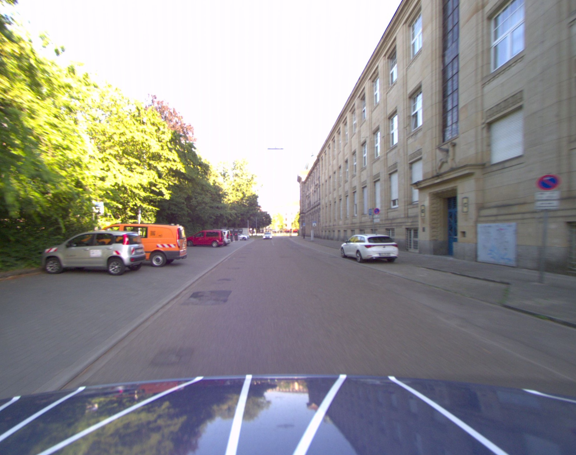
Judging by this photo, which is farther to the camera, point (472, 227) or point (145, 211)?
point (145, 211)

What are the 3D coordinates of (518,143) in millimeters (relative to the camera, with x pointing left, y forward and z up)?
(-8141, 11495, 2990)

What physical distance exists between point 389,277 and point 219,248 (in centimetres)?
1899

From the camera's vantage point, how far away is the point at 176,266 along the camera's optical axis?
12995 mm

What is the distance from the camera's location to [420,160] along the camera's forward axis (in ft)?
60.2

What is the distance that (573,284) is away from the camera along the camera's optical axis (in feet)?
28.3

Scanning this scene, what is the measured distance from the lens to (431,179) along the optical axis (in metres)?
15.4

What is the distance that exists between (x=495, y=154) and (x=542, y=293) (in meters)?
6.93

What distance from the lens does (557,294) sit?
294 inches

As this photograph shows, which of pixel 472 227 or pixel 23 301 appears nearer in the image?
pixel 23 301

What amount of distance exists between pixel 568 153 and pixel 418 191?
9.15 meters

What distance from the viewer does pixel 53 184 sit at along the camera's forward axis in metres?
5.83

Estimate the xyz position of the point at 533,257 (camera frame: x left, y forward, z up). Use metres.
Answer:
(-7.81, 10.27, -1.00)

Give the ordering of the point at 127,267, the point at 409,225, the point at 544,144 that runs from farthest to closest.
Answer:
the point at 409,225 → the point at 544,144 → the point at 127,267

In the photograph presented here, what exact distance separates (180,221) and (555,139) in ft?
94.8

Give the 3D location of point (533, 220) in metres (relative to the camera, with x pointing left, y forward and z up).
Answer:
(-7.83, 10.34, 0.21)

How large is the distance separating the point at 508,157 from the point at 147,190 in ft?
64.4

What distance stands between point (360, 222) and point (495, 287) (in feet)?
67.3

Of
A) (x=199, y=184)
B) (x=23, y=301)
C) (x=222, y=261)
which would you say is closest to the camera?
(x=23, y=301)

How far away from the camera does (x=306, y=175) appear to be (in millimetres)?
81234

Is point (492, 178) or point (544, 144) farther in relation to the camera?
point (492, 178)

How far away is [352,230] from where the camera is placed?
32.3 metres

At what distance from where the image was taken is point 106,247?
31.8ft
